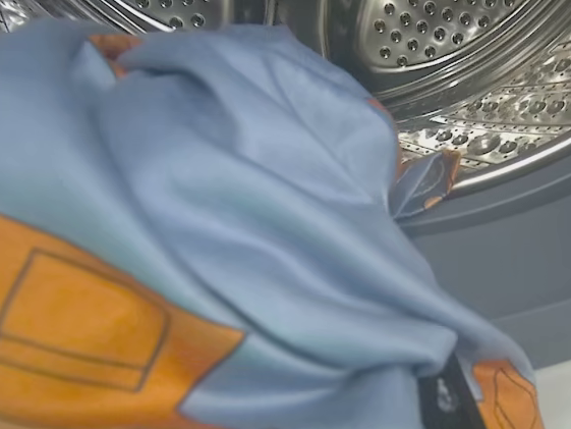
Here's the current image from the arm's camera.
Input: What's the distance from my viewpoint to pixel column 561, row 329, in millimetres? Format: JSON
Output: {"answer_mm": 120}
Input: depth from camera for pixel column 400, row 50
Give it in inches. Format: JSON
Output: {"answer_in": 17.6}
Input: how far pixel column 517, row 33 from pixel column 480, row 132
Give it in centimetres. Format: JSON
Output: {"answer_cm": 10.7}
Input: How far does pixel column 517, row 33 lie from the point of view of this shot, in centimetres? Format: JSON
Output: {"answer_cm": 42.1}
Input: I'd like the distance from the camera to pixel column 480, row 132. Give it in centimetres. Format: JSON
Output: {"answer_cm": 38.8}
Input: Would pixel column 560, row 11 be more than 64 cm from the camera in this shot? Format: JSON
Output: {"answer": false}
